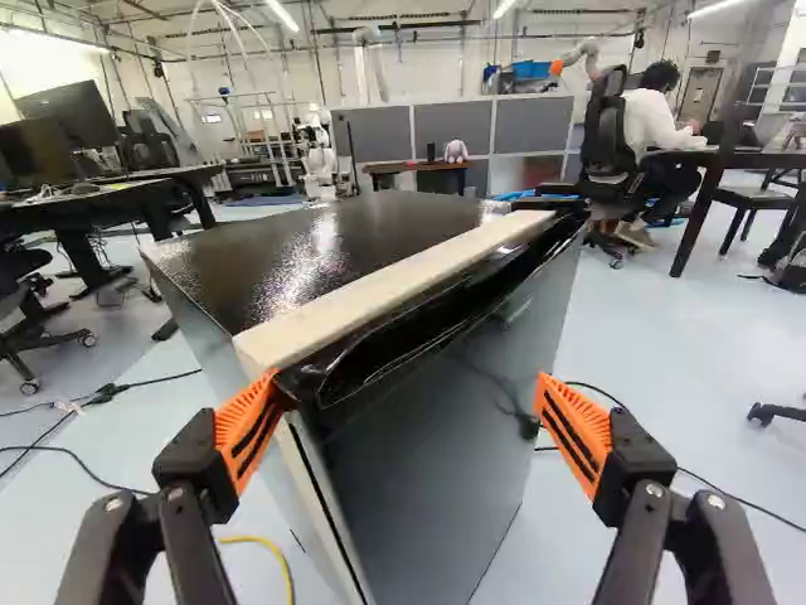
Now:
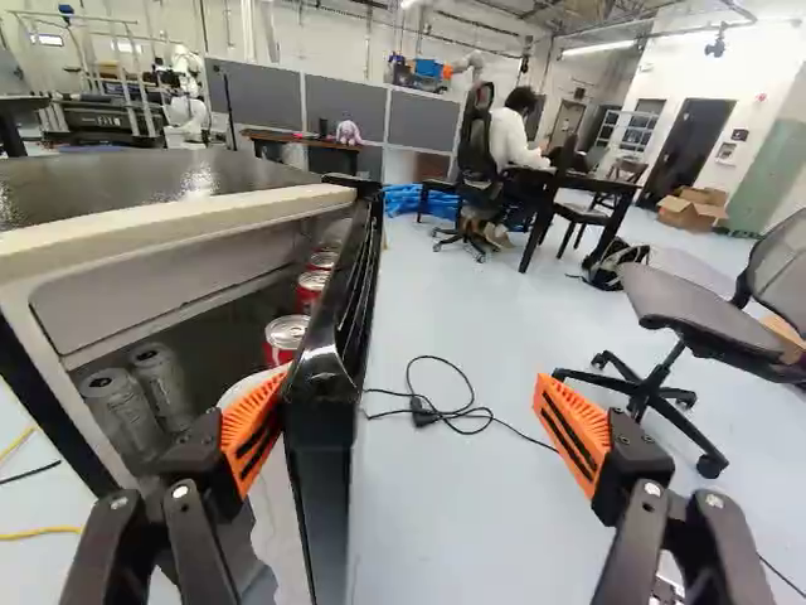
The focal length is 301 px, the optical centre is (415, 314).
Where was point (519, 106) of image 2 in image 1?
[658, 84]
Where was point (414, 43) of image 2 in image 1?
[509, 49]
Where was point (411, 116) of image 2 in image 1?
[518, 122]
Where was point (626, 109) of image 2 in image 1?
[783, 63]
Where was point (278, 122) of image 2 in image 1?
[392, 155]
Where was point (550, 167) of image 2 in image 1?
[709, 145]
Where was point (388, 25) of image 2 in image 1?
[481, 39]
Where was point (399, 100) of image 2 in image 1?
[505, 108]
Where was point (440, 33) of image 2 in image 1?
[536, 31]
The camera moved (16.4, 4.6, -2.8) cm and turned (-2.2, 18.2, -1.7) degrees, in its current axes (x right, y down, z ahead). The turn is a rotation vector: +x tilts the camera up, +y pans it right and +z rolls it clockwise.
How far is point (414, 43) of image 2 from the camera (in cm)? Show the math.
Match in image 1: (509, 49)
Lens distortion: small
Without the rotation = (509, 49) rotated by (2.2, -18.2, 1.7) degrees = (420, 44)
Parallax in x = 420 - 414 = 6 px, too small to triangulate
Depth by eye ≈ 649.7 cm
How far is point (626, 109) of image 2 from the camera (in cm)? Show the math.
Match in image 1: (783, 63)
Lens distortion: too large to triangulate
Depth by eye ≈ 644.9 cm
